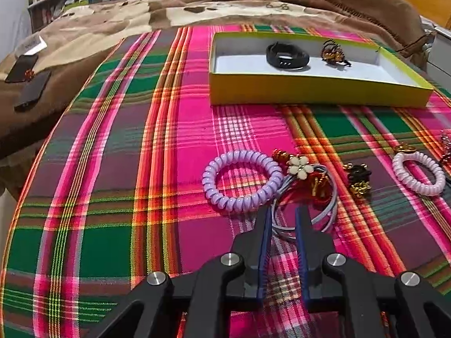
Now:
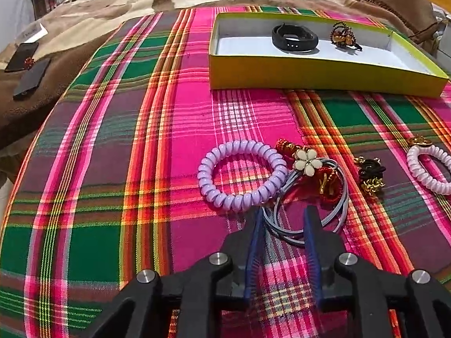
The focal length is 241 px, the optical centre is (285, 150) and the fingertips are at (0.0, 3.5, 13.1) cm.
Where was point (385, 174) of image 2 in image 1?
[371, 177]
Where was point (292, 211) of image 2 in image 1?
[287, 211]
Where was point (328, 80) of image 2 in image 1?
[319, 95]
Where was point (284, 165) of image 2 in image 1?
[280, 171]
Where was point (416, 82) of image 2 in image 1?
[402, 94]
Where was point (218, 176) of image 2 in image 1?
[221, 182]
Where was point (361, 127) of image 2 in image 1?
[349, 137]
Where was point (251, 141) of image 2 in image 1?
[249, 151]
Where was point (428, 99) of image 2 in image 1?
[414, 110]
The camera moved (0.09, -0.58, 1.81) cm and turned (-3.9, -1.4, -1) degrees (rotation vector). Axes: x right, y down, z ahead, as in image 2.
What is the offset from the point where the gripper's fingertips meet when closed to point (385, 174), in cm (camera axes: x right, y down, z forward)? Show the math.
Match in image 1: (371, 177)
Lens distortion: too large to triangulate
Depth ≈ 16.5 cm
Right of the camera ≈ 7.3 cm
Down from the camera ≈ 1.8 cm
Offset = (right, down, depth) - fingertips = (7.3, 1.8, 16.5) - (0.0, 3.5, 13.1) = (7.3, -1.7, 3.4) cm
Between the fingers? no
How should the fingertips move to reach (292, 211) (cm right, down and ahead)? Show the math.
Match in image 1: (287, 211)
Lens distortion: small
Corrected for the turn = (287, 211) rotated by (3.9, 1.4, 1) degrees = (292, 194)
Shift in y = 194 - 211 = -17 px
Pixels from centre = 194 - 150 = 44 px
Depth = (focal length · move down - pixels from centre · move ahead) / shift = (241 · (-0.58) - 44 · 1.81) / (-17) = (-139.78 - 79.64) / (-17) = -219.42 / (-17) = 12.9 cm
Right of the camera = (x - centre x) · depth / focal length = (292 - 285) · 12.9 / 241 = 0.4 cm
Down from the camera = (y - centre y) · depth / focal length = (211 - 150) · 12.9 / 241 = 3.3 cm
Offset = (right, down, depth) - fingertips = (0.4, 3.3, 12.9) - (0.0, 3.5, 13.1) = (0.4, -0.2, -0.2) cm
Between the fingers? yes
